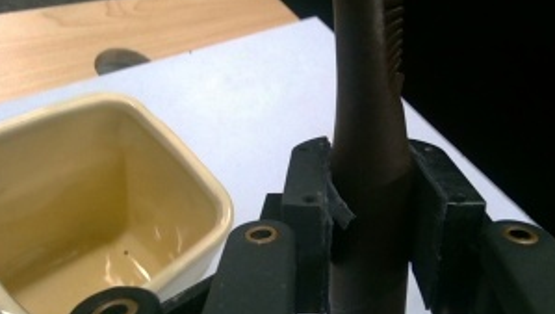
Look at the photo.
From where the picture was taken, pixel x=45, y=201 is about 19.3 cm away.
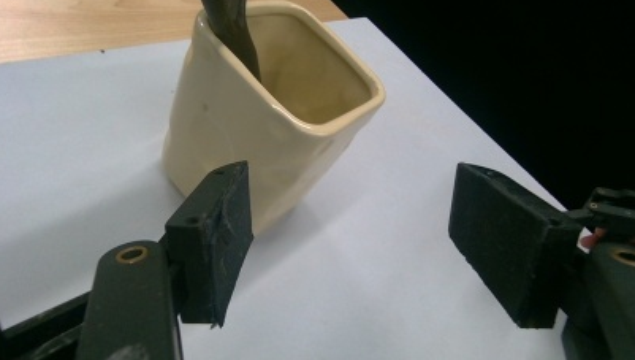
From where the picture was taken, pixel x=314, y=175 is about 19.0 cm away.
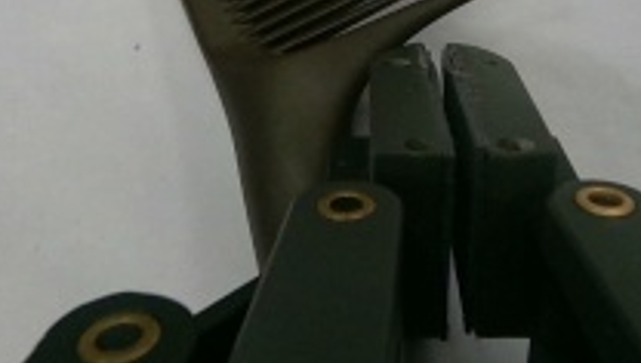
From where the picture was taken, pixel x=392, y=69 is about 9.4 cm away.
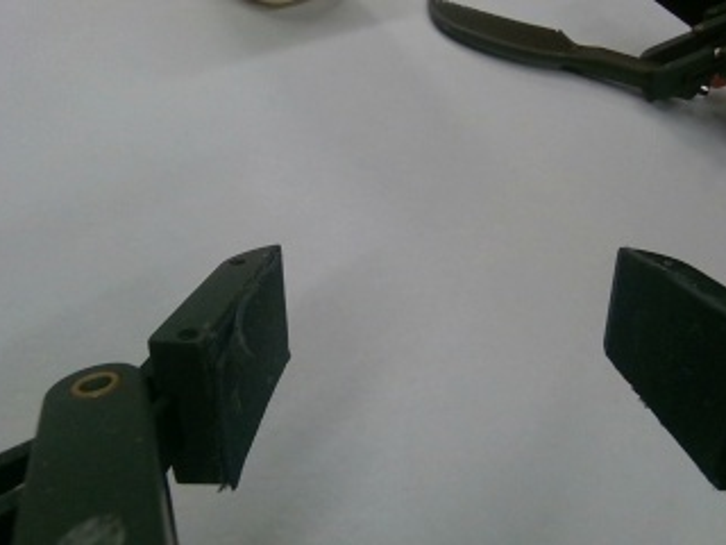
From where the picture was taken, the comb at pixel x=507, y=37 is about 31.6 cm away.
